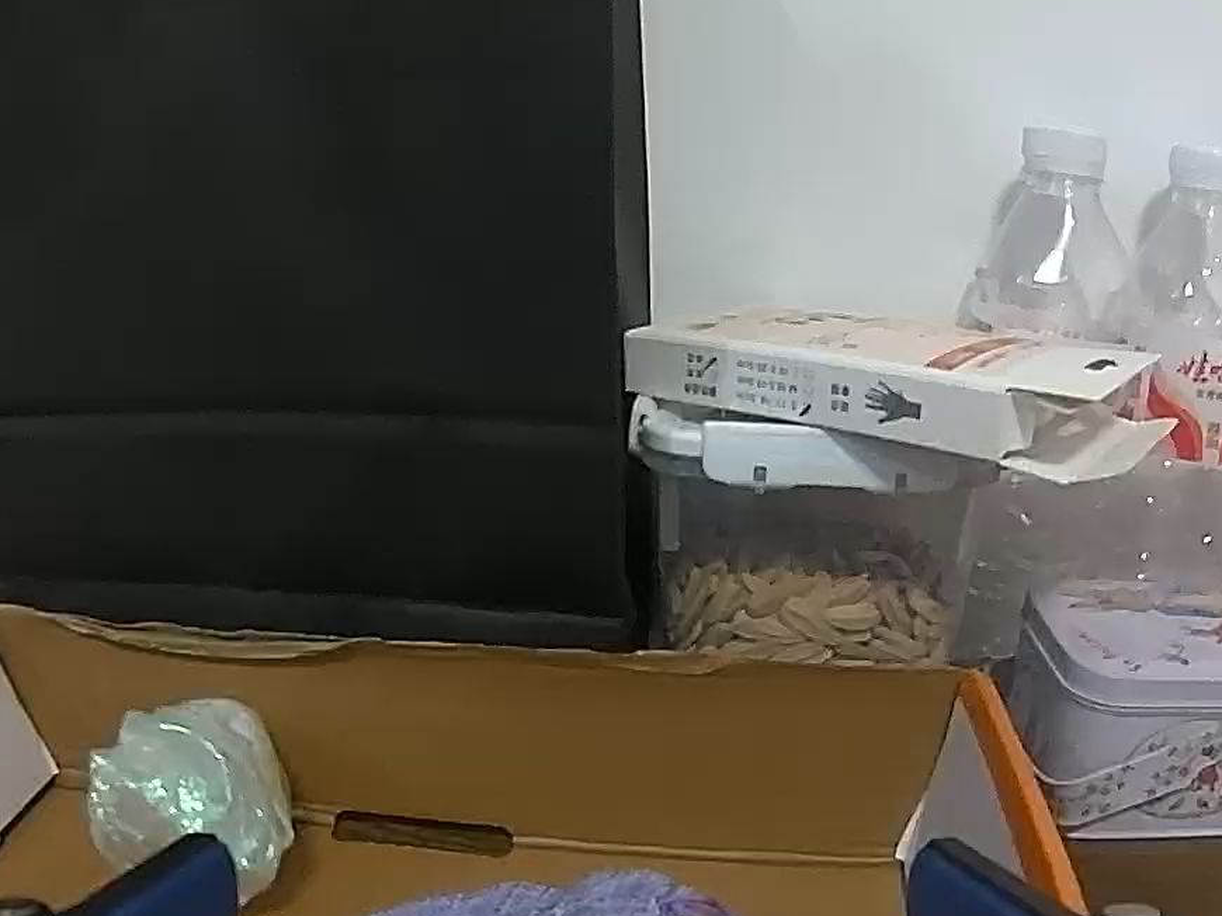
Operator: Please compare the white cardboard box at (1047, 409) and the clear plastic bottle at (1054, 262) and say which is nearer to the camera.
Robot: white cardboard box
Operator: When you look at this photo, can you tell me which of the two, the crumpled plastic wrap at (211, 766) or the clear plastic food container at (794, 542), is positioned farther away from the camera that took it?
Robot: clear plastic food container
